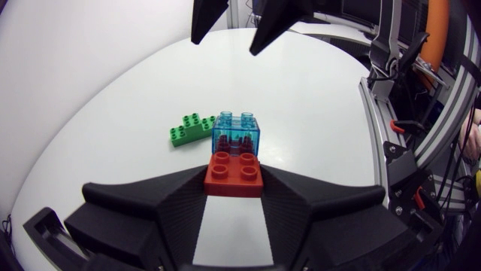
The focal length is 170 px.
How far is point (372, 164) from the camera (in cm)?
23.8
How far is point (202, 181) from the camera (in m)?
0.09
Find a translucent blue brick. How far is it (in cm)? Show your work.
Pixel: (236, 132)
Endpoints: (212, 132), (259, 134)
Size in pixels = √((259 - 212)² + (134 - 132)²) = 47 px
Actual size ≈ 3.1 cm
Depth = focal length · actual size / size in pixels = 170 · 3.1 / 47 = 11.2 cm
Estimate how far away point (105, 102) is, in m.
0.46
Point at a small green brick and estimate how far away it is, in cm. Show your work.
Pixel: (194, 131)
Endpoints: (188, 115), (196, 139)
Size in pixels = √((196 - 188)² + (139 - 115)²) = 25 px
Actual size ≈ 4.7 cm
Depth = focal length · actual size / size in pixels = 170 · 4.7 / 25 = 32.0 cm
